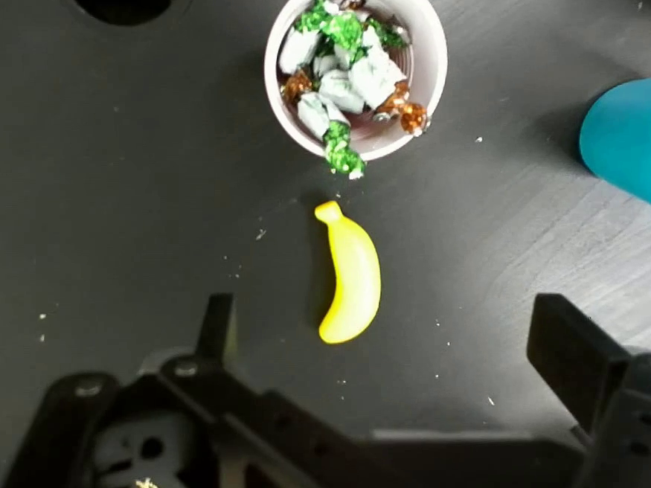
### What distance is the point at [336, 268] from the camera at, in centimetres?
about 34.5 cm

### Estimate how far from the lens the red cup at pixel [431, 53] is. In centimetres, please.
about 24.7 cm

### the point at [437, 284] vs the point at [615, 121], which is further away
the point at [437, 284]

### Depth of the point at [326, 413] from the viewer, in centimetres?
about 39.0 cm

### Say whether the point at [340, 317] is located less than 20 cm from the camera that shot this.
nope

